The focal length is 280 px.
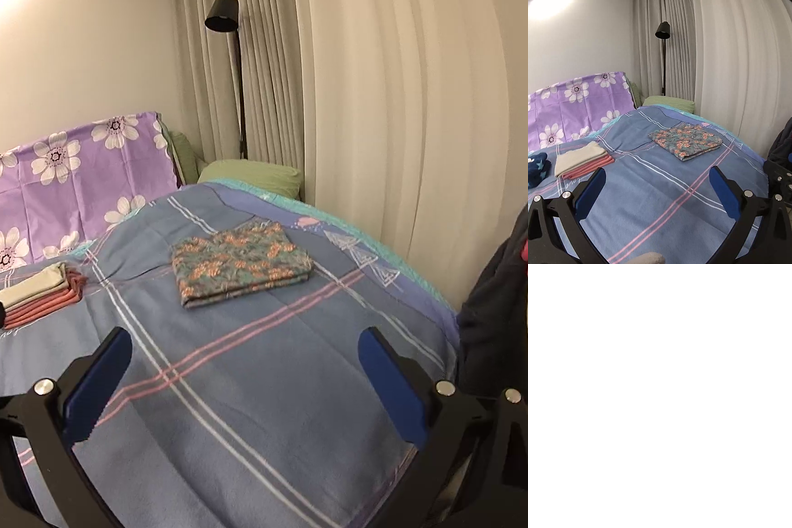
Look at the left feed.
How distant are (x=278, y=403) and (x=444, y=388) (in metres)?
0.231

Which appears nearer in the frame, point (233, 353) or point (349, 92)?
point (233, 353)

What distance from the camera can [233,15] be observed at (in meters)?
0.725

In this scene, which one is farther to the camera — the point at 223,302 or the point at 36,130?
the point at 36,130

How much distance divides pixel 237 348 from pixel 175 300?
5.22 inches

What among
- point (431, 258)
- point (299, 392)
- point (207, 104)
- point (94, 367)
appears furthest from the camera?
point (207, 104)

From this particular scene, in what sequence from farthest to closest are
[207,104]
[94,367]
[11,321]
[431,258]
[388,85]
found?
[207,104] > [431,258] > [388,85] > [11,321] > [94,367]

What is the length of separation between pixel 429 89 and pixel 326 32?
382 millimetres

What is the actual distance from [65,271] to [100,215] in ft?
2.225

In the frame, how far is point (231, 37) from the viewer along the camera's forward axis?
99.9 cm

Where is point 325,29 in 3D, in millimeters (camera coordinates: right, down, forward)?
(217, -756, 656)

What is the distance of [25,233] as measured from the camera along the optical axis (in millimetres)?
827

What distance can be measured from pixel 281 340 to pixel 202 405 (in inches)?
5.12

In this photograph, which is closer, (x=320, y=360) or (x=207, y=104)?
(x=320, y=360)

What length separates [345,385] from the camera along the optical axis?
0.935 ft

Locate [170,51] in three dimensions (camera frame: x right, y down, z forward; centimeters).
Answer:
(-55.4, -131.4, 129.3)

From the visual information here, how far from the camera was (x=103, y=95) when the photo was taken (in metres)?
1.103

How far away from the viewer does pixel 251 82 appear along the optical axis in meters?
1.055

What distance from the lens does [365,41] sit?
607 millimetres

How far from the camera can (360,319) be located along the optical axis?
1.255 feet

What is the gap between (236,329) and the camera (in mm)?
350

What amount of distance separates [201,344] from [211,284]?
11.5 centimetres

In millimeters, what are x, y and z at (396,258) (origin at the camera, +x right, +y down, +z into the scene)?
(293, -9, 569)
